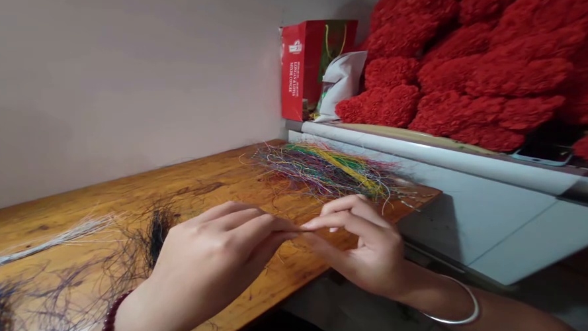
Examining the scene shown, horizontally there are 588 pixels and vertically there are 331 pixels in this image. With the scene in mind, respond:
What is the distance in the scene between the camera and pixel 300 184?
63.3 cm

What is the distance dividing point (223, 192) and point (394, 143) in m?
0.55

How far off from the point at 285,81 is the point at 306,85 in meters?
0.10

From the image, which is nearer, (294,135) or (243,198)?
(243,198)

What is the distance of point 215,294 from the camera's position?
4.74 inches

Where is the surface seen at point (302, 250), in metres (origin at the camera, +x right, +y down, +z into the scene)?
(0.016, 0.222, 0.401)

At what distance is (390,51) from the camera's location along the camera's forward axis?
2.455ft

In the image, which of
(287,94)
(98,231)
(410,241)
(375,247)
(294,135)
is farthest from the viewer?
(294,135)

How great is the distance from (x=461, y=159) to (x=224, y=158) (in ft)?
2.35

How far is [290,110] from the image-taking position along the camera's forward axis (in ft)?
3.21

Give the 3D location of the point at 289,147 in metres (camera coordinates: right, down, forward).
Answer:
(-0.021, -0.082, 0.751)

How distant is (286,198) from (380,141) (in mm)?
395

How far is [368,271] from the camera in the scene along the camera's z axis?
7.08 inches

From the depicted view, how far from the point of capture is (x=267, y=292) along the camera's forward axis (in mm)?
312

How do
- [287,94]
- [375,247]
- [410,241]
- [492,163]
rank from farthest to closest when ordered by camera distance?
1. [287,94]
2. [410,241]
3. [492,163]
4. [375,247]

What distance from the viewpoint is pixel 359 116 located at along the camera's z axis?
2.610 feet

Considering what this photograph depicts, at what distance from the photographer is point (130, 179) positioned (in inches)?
25.41

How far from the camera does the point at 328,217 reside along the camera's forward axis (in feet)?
0.60

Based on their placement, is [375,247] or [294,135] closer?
[375,247]

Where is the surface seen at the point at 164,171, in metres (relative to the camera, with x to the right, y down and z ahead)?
(-0.476, 0.025, 0.703)

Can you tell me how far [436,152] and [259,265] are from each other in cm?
65.2

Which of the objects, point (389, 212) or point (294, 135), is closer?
point (389, 212)

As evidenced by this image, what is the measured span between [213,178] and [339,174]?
39.3 cm
